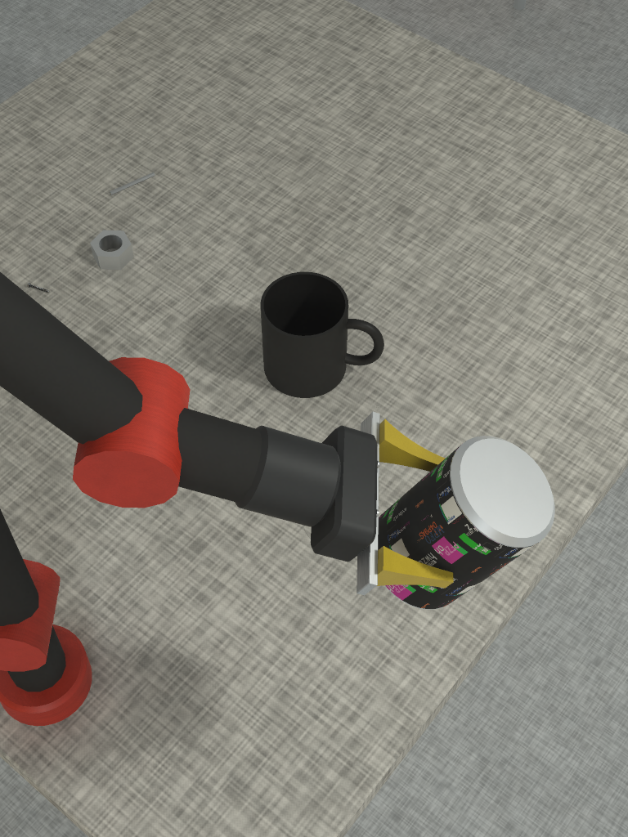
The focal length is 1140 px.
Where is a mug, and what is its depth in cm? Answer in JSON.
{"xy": [307, 316], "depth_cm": 114.6}
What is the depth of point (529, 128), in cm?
135.7
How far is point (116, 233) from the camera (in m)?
1.227
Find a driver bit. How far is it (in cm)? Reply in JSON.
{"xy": [132, 183], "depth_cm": 129.6}
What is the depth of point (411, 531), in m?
0.704
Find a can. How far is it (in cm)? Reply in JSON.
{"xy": [468, 517], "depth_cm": 66.1}
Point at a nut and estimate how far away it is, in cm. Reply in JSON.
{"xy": [109, 243], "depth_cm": 123.5}
